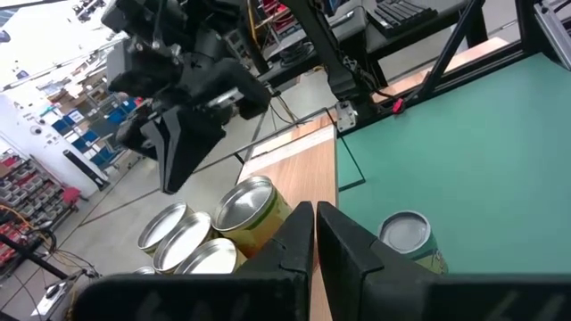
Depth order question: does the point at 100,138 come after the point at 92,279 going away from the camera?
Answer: Yes.
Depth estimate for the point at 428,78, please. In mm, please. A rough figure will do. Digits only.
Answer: 654
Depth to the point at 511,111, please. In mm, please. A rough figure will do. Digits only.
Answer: 513
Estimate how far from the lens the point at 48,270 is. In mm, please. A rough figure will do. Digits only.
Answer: 2869
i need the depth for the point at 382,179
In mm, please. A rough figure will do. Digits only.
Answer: 560
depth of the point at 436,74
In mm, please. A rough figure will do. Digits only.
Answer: 644
